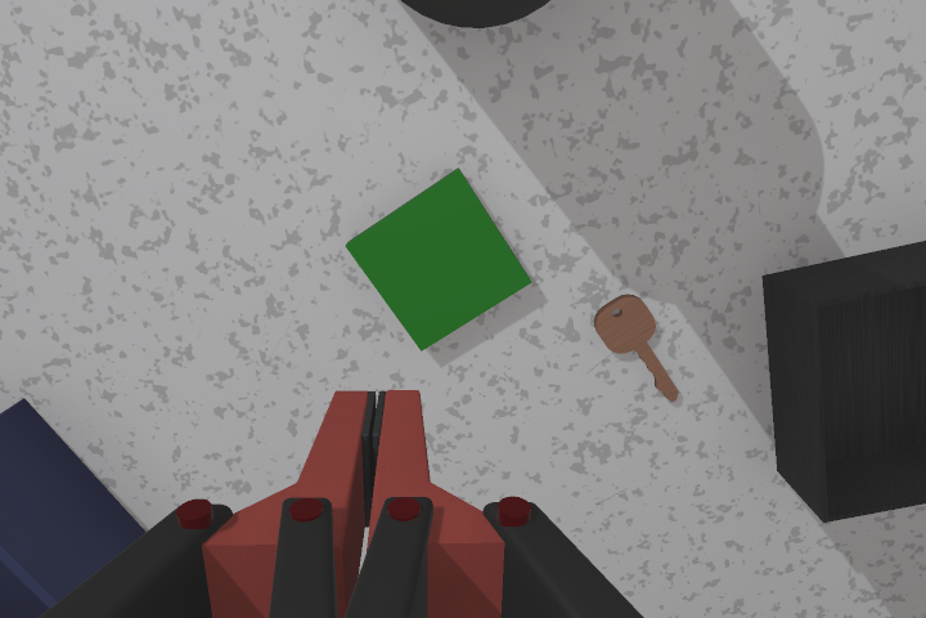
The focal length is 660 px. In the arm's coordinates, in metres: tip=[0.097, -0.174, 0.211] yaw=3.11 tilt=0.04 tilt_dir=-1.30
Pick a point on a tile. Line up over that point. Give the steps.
Tile: at (439, 260)
Spot straight below the gripper: (407, 265)
Error right in the image: about 0.012 m
Error up in the image: about 0.002 m
Image right, in the arm's axes = (cos(yaw), sin(yaw)) = (cos(3.11), sin(3.11)) = (-1.000, 0.032)
Image up, in the arm's axes = (-sin(yaw), cos(yaw)) = (-0.032, -1.000)
Move = error right * image right + error up * image up = 0.012 * (-1.000, 0.032) + 0.002 * (-0.032, -1.000) = (-0.012, -0.002) m
Goal = tip + move = (0.097, -0.174) + (-0.012, -0.002) = (0.085, -0.176) m
Length of the move = sqrt((-0.012)^2 + (-0.002)^2) = 0.012 m
Lined up to begin with (within 0.02 m)? 0.012 < 0.02, so yes
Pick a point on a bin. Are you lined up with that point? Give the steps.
Bin: at (12, 514)
Spot straight below the gripper: (407, 265)
Error right in the image: about -0.150 m
Error up in the image: about -0.089 m
Image right, in the arm's axes = (cos(yaw), sin(yaw)) = (cos(3.11), sin(3.11)) = (-1.000, 0.032)
Image up, in the arm's axes = (-sin(yaw), cos(yaw)) = (-0.032, -1.000)
Move = error right * image right + error up * image up = -0.150 * (-1.000, 0.032) + (-0.089) * (-0.032, -1.000) = (0.153, 0.084) m
Goal = tip + move = (0.097, -0.174) + (0.153, 0.084) = (0.250, -0.090) m
Length of the move = sqrt(0.153^2 + 0.084^2) = 0.175 m
Lined up (within 0.02 m)? 0.175 >= 0.02, so no
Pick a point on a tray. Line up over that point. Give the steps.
Tray: at (881, 376)
Spot straight below the gripper: (407, 265)
Error right in the image: about 0.202 m
Error up in the image: about -0.049 m
Image right, in the arm's axes = (cos(yaw), sin(yaw)) = (cos(3.11), sin(3.11)) = (-1.000, 0.032)
Image up, in the arm's axes = (-sin(yaw), cos(yaw)) = (-0.032, -1.000)
Move = error right * image right + error up * image up = 0.202 * (-1.000, 0.032) + (-0.049) * (-0.032, -1.000) = (-0.200, 0.055) m
Goal = tip + move = (0.097, -0.174) + (-0.200, 0.055) = (-0.103, -0.119) m
Length of the move = sqrt((-0.200)^2 + 0.055^2) = 0.207 m
Lined up to begin with (within 0.02 m)? 0.207 >= 0.02, so no
